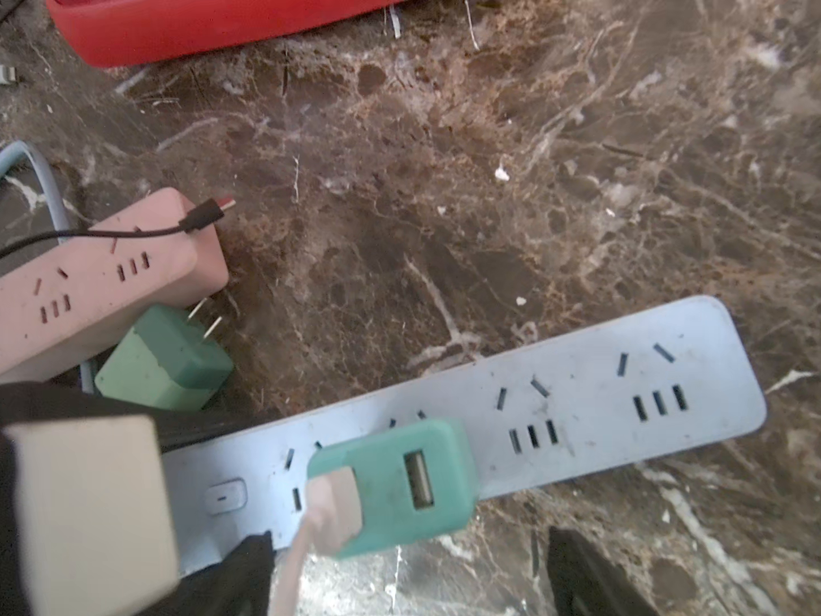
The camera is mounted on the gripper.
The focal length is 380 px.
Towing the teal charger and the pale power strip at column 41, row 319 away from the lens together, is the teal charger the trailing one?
yes

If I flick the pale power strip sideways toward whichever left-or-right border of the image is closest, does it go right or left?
left

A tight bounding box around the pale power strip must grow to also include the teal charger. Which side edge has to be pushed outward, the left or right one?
right

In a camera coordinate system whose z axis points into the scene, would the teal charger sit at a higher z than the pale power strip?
no

